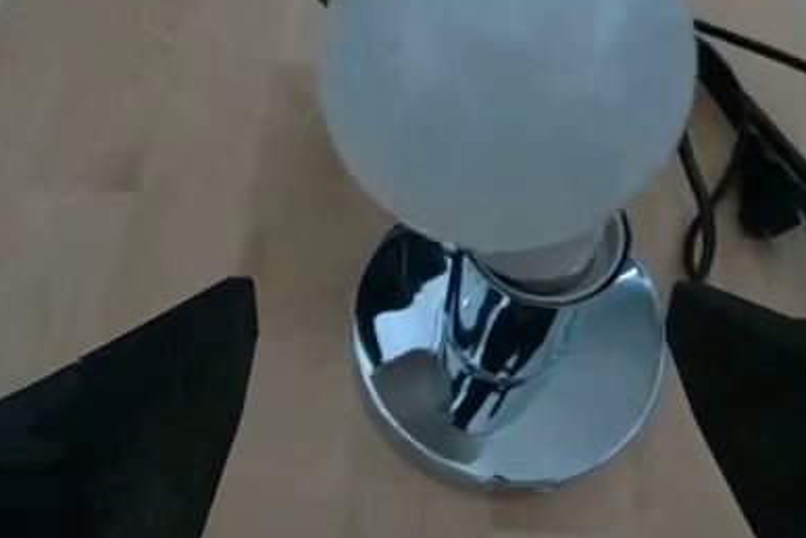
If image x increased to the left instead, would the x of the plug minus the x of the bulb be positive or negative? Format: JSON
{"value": "negative"}
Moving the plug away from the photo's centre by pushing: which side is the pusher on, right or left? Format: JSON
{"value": "left"}
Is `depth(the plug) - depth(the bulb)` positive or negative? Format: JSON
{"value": "positive"}
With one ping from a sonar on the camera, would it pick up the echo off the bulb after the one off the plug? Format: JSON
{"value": "no"}
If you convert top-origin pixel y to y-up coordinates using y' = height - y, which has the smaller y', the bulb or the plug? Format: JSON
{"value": "the plug"}
